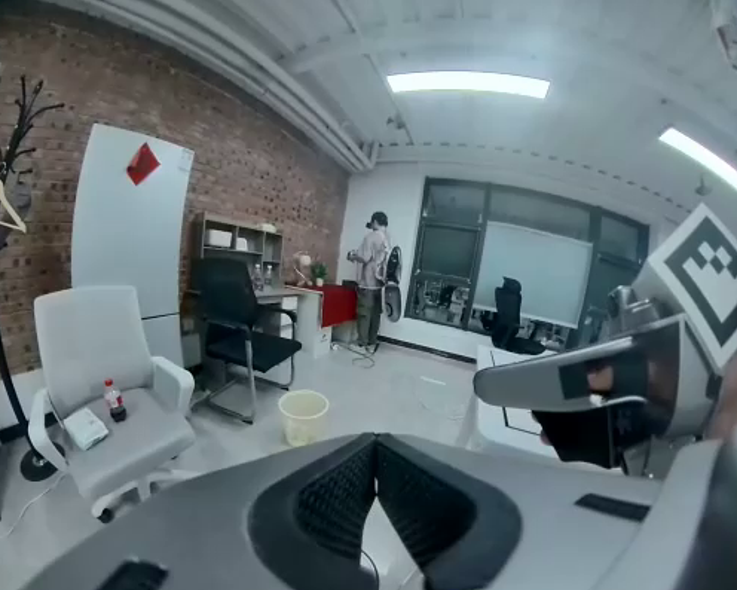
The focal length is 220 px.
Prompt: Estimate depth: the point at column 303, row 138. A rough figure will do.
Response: 92 in.

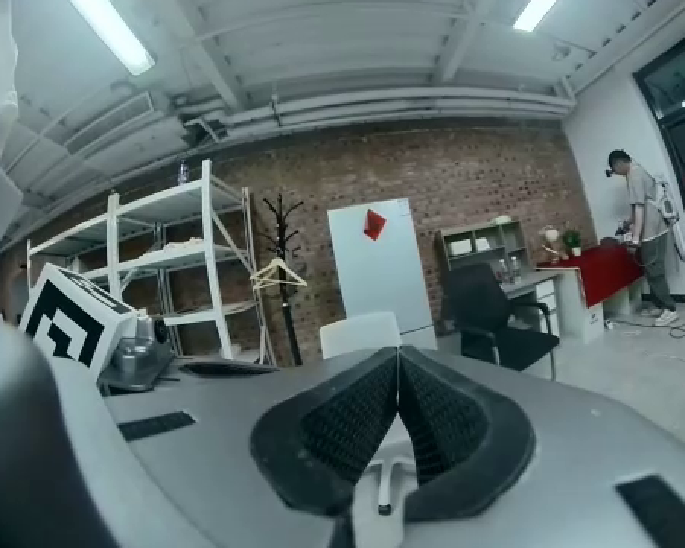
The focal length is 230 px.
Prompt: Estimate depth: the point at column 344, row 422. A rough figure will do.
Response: 3 in.

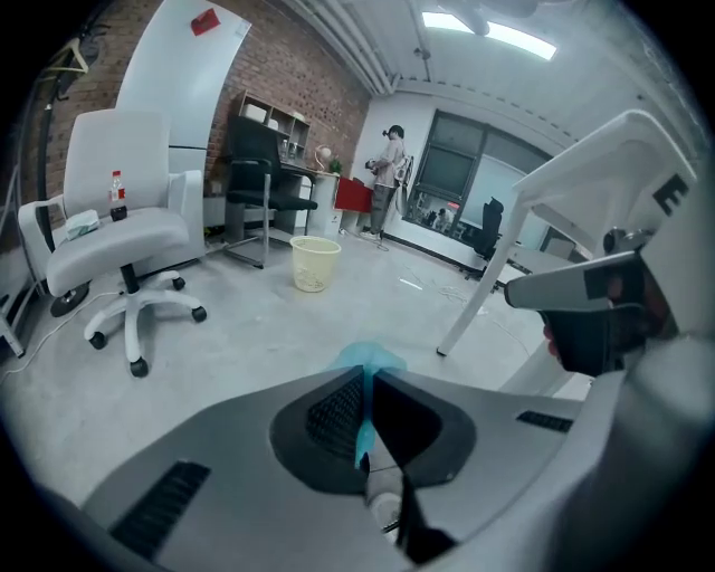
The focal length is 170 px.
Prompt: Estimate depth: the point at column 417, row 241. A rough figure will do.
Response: 110 in.

